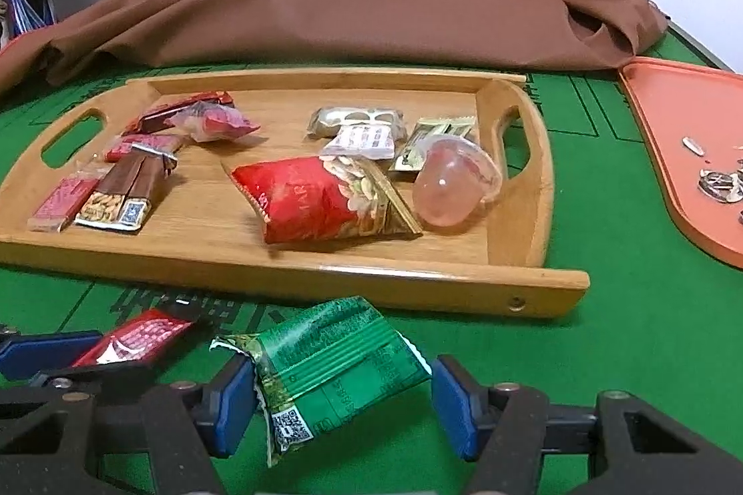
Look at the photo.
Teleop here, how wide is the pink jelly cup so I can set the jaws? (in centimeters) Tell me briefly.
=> About 4.3 cm across.
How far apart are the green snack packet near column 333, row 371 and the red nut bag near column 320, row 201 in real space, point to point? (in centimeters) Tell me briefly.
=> About 10.6 cm, straight-line.
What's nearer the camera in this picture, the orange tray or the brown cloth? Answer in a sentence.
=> The orange tray is closer to the camera.
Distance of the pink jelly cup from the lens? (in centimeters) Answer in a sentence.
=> The pink jelly cup sits about 24.3 cm away.
